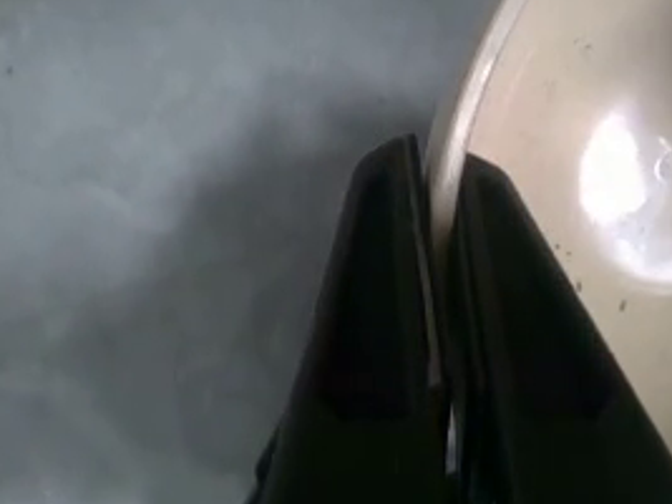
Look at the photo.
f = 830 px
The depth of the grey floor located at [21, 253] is 700 millimeters.
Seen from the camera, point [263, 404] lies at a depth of 730 millimeters.
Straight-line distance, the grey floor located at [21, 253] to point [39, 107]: 124 millimeters.
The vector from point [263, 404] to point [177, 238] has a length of 164 millimeters.
